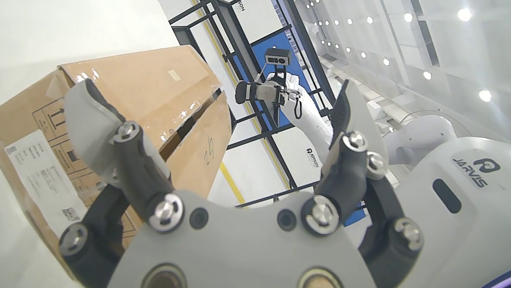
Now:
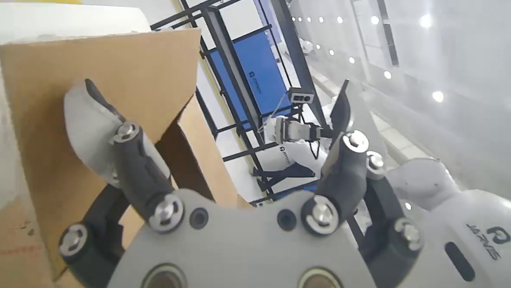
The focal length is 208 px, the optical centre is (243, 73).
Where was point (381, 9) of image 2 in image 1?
[415, 6]
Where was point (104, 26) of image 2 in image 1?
[123, 2]
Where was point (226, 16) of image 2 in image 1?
[248, 19]
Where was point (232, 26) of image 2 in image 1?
[254, 29]
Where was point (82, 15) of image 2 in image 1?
out of view
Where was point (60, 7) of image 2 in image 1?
out of view
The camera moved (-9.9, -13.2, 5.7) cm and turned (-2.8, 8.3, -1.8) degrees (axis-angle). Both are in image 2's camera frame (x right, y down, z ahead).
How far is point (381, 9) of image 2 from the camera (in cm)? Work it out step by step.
Match in image 1: (415, 6)
Lens distortion: too large to triangulate
Estimated depth ≈ 532.5 cm
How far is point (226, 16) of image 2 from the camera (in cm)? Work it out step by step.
Match in image 1: (248, 19)
Lens distortion: small
With the camera's turn undone = (248, 19) rotated by (2.8, -8.3, 1.8) degrees = (220, 7)
Parallax in y = 7 - 16 = -9 px, too small to triangulate
Estimated depth ≈ 299.3 cm
